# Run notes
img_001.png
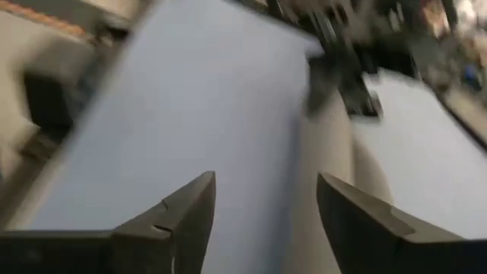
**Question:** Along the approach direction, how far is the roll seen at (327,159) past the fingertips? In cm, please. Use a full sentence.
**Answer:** Counting only the direction the gripper points, the roll seen at (327,159) is ahead of the jaw tips by 12.7 cm.

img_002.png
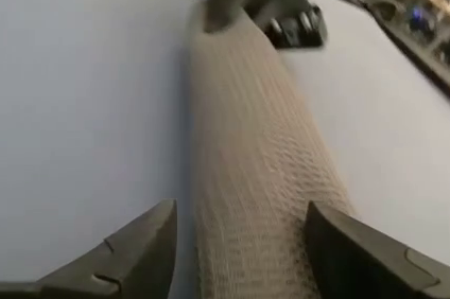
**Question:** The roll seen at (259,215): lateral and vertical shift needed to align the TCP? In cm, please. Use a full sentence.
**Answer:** Lining the jaws up with the roll seen at (259,215) requires a translation of 0.5 cm right and 0.3 cm down.

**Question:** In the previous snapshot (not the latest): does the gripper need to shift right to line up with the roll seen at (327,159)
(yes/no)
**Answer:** yes

